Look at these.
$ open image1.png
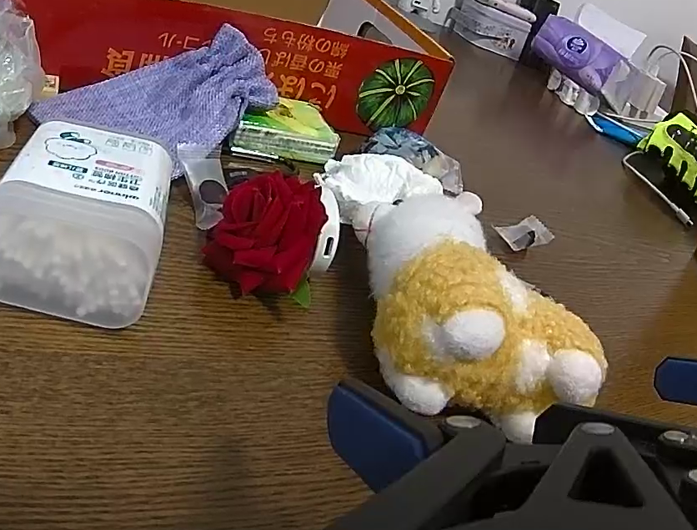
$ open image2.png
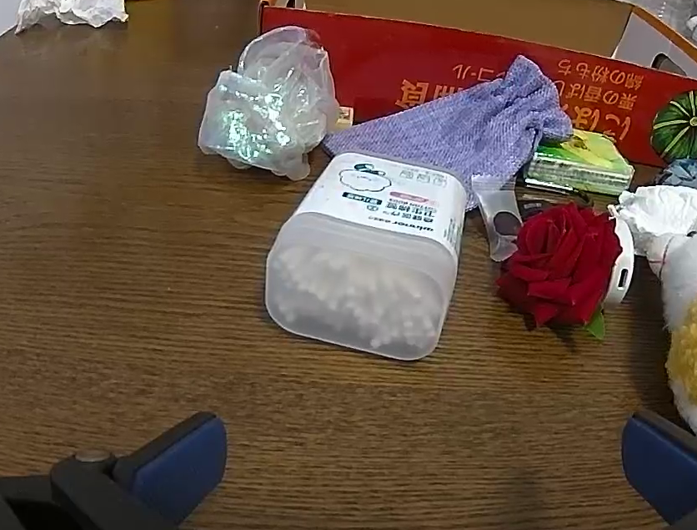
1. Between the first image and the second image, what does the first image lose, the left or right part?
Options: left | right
left
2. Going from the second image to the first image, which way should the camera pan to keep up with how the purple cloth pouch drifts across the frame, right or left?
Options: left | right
left
